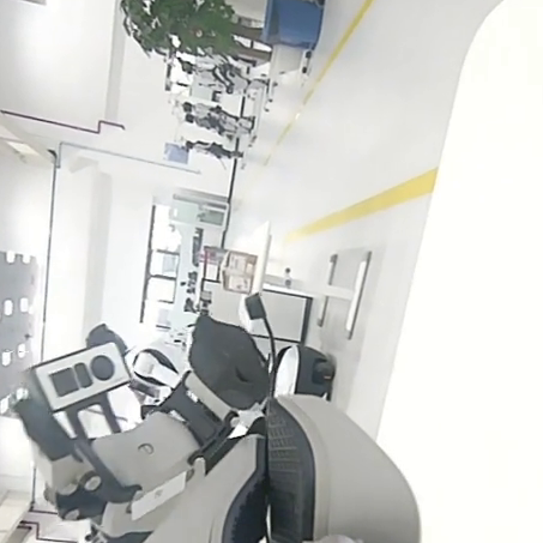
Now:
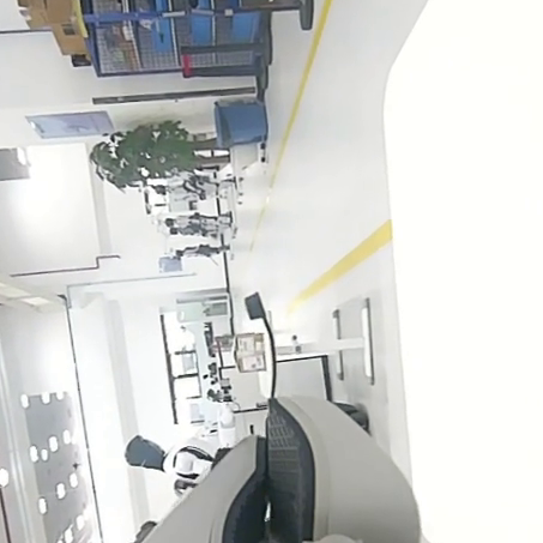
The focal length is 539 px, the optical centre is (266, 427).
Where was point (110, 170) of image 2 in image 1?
[139, 26]
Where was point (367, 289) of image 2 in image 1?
[372, 242]
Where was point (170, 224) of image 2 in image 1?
[188, 110]
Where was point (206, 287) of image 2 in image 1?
[208, 190]
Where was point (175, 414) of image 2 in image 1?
[143, 313]
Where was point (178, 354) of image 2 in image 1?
[160, 252]
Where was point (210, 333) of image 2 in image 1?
[199, 240]
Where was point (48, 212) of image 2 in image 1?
[58, 52]
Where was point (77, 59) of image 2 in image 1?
out of view
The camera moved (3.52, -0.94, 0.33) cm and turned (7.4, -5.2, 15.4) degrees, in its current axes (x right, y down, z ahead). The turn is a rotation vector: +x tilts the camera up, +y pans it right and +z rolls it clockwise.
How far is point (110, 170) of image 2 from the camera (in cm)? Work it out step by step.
Same point in image 1: (139, 26)
Lens distortion: small
Without the rotation = (139, 26) rotated by (-7.4, 5.2, -15.4) degrees = (114, 168)
Parallax in x = 114 - 110 = 4 px, too small to triangulate
Estimated depth ≈ 549.7 cm
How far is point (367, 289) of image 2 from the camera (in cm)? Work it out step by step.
Same point in image 1: (372, 242)
Lens distortion: small
Without the rotation = (372, 242) rotated by (-7.4, 5.2, -15.4) degrees = (375, 286)
Parallax in x = 375 - 367 = 8 px, too small to triangulate
Estimated depth ≈ 289.0 cm
